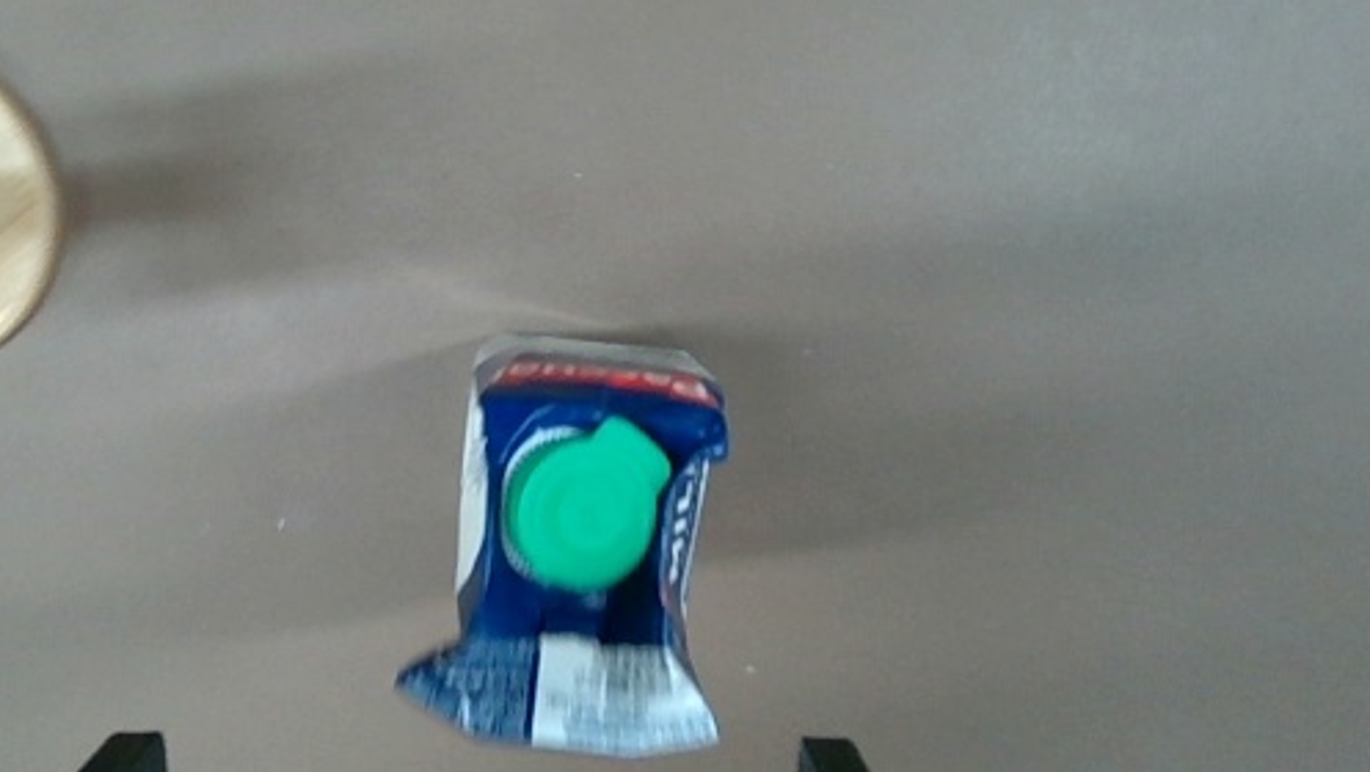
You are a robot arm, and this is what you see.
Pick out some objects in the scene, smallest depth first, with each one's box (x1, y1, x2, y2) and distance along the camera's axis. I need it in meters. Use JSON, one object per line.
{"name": "blue snack package", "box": [397, 336, 728, 758], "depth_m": 0.220}
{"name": "green bottle cap", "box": [504, 416, 673, 593], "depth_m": 0.221}

